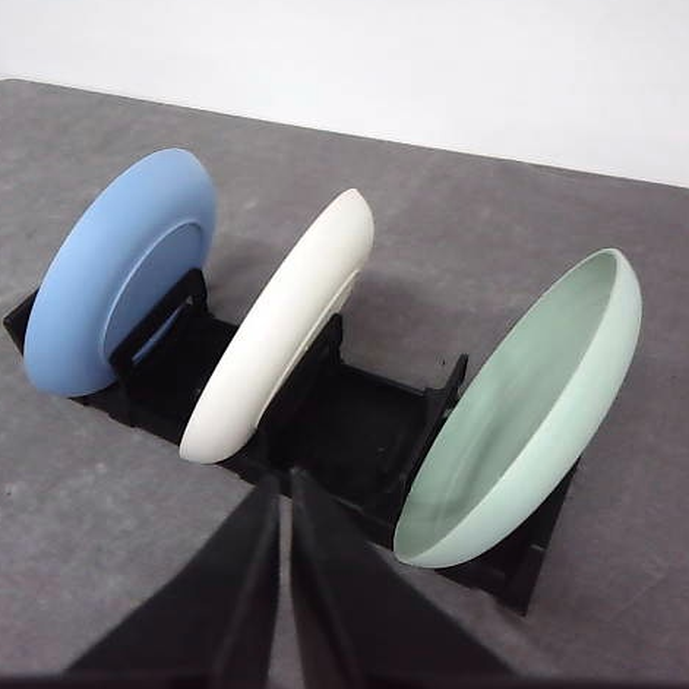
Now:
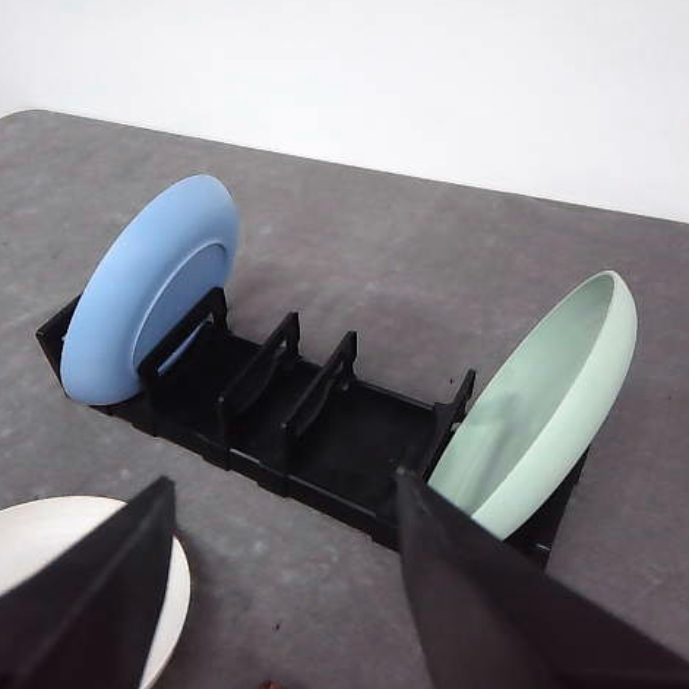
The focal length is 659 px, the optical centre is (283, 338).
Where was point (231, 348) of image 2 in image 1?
[209, 335]
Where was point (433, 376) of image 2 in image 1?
[424, 358]
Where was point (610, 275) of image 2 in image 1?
[612, 253]
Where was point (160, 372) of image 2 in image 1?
[135, 360]
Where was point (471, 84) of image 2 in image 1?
[465, 43]
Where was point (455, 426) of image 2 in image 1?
[446, 414]
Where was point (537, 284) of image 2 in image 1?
[535, 257]
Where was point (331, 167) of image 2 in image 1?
[319, 135]
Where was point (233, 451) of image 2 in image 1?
hidden
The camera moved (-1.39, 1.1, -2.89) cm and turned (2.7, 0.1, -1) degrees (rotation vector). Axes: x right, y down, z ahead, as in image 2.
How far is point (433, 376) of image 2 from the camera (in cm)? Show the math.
Match in image 1: (424, 358)
Lens distortion: small
Without the rotation = (424, 358) rotated by (-2.7, -0.1, 1) degrees = (423, 392)
Disparity in y = 392 - 376 = 16 px
Pixels from centre = 392 - 338 = 54 px
Depth = (focal length * move down - pixels from centre * move ahead) / disparity = (659 * 1.1 - 54 * (-2.89)) / 16 = (724.9 - (-156.06)) / 16 = 880.96 / 16 = 55.1 cm
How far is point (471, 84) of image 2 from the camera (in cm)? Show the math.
Match in image 1: (465, 43)
Lens distortion: small
Without the rotation = (465, 43) rotated by (-2.7, -0.1, 1) degrees = (465, 83)
Disparity in x = 465 - 471 = -6 px, too small to triangulate
Estimated depth: about 67.4 cm
